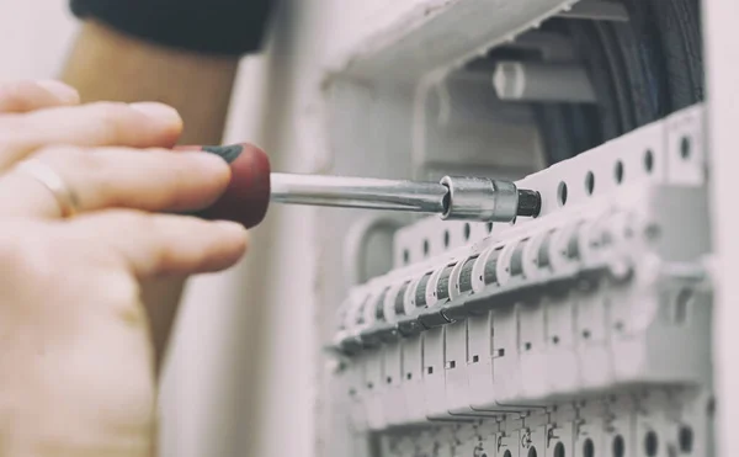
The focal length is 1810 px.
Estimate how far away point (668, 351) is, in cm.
48.9
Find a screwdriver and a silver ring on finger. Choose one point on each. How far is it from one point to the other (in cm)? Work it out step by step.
Screwdriver: pixel (362, 192), depth ≈ 57.8 cm
Silver ring on finger: pixel (52, 185), depth ≈ 49.7 cm
Offset in the image plane ≈ 8.5 cm
Depth offset = 57.8 − 49.7 = 8.1 cm
Total distance = √(offset in the image plane² + depth offset²) = √(8.5² + 8.1²) = 11.7 cm
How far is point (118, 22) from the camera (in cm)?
78.0
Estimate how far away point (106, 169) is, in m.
0.503
